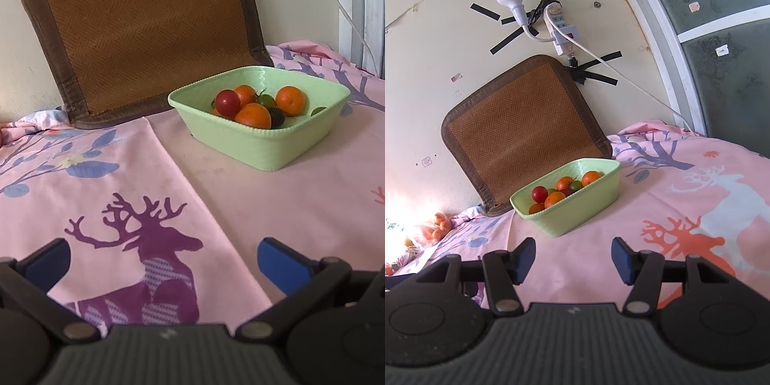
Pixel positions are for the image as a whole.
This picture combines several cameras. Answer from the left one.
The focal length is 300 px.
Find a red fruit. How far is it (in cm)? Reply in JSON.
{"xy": [228, 101], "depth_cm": 30.9}
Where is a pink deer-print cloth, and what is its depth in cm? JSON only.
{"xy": [120, 184], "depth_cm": 29.9}
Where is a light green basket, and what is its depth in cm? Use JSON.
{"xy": [261, 148], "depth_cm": 25.5}
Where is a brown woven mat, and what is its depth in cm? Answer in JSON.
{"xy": [144, 20], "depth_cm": 45.1}
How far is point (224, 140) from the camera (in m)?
0.29
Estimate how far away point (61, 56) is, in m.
0.45
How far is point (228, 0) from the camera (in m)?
0.46
